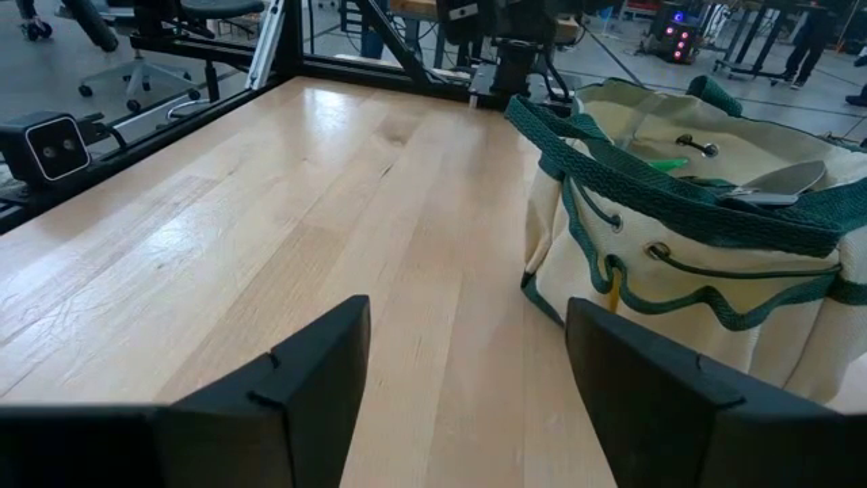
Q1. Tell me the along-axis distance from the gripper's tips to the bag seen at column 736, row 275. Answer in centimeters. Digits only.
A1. 6.0

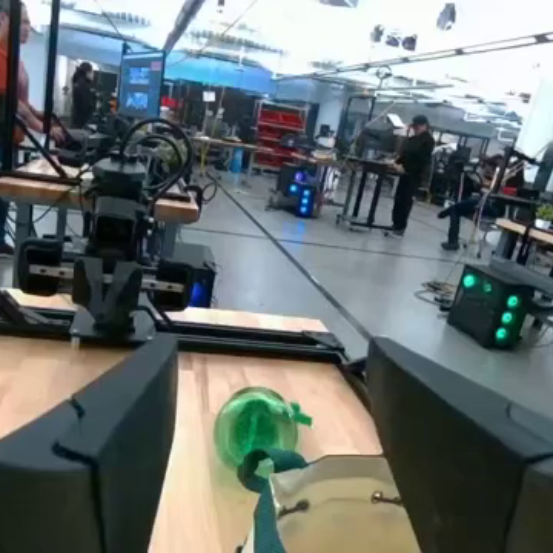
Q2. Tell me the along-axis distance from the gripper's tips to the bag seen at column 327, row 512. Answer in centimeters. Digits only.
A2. 16.5

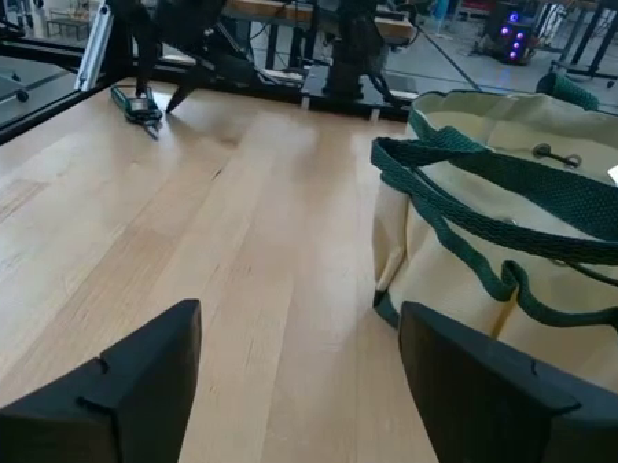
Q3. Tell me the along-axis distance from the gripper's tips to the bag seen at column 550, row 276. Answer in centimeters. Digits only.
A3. 7.3

